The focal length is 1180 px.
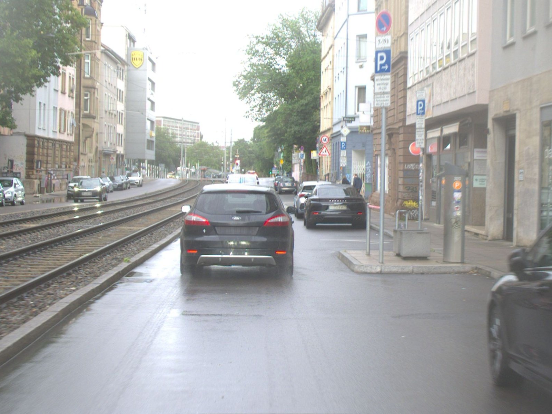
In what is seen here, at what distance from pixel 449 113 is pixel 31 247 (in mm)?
15694

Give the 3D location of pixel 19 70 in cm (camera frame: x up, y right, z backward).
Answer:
(726, -1382, -6344)

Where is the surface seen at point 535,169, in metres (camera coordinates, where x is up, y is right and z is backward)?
(0.83, 5.74, -26.18)

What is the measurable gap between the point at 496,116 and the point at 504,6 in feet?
11.5

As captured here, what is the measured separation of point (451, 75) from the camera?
36.1m

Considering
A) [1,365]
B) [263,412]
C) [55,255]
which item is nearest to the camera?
[263,412]

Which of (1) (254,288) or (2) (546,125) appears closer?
(1) (254,288)

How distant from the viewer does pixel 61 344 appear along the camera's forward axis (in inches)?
442

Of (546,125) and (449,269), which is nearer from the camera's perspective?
(449,269)

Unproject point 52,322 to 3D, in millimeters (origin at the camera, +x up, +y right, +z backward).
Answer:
(-1144, -2217, -11733)

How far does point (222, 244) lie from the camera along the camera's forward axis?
692 inches

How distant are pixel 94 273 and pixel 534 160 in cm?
1140

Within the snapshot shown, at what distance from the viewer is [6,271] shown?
2001cm

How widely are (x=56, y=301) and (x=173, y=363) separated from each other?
518 cm

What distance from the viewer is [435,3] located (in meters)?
40.1

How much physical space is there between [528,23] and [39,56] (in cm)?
3971

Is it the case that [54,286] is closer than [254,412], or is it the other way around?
[254,412]

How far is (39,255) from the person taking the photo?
23.2 metres

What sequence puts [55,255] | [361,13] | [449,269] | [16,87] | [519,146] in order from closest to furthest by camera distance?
[449,269] < [55,255] < [519,146] < [16,87] < [361,13]

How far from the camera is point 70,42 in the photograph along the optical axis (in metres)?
72.7

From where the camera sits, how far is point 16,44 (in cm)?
6260

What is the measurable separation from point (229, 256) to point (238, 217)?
0.60 metres

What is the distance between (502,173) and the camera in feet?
97.2
